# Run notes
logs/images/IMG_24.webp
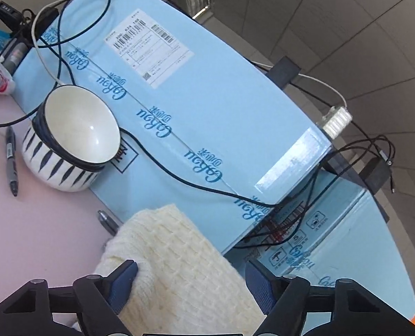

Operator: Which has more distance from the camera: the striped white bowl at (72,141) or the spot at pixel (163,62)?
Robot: the spot at pixel (163,62)
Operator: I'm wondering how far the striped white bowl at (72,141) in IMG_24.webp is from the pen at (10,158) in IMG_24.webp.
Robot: ~7.7 cm
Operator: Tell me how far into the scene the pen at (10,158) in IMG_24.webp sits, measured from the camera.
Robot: ~21.1 cm
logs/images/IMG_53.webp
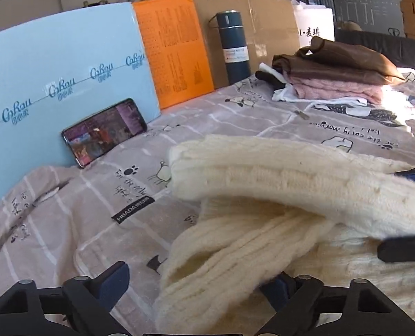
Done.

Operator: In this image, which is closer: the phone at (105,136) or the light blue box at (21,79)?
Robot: the light blue box
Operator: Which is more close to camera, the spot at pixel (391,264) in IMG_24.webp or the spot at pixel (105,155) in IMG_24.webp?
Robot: the spot at pixel (105,155) in IMG_24.webp
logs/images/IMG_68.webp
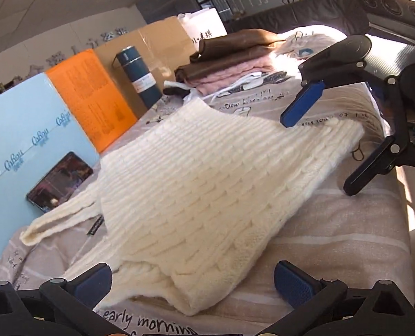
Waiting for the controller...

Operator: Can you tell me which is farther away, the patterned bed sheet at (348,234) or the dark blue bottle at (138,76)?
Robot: the dark blue bottle
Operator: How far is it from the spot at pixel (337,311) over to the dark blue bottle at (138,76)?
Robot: ~72.3 cm
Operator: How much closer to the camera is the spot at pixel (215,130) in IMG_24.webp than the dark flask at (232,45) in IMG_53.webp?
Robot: 28.3 cm
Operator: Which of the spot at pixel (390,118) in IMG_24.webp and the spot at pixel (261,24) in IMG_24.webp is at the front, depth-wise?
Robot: the spot at pixel (390,118) in IMG_24.webp
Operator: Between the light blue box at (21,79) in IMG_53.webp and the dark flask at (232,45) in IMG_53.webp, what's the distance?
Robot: ~48.1 cm
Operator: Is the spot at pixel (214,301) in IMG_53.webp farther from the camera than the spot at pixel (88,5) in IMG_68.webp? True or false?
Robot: false
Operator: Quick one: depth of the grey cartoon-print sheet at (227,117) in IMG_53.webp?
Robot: ~40.8 cm
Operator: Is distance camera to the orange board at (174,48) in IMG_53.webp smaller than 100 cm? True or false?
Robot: true
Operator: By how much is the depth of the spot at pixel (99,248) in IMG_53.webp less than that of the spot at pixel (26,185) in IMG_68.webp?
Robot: 19.8 cm
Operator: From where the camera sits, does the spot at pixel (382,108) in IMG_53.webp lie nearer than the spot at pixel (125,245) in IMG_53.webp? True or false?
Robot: false
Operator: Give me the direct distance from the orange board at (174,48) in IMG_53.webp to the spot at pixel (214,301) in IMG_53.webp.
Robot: ~58.9 cm
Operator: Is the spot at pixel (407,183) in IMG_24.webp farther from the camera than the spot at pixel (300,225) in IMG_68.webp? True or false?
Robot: true
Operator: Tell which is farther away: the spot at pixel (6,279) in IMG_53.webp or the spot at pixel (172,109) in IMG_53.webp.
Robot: the spot at pixel (172,109) in IMG_53.webp
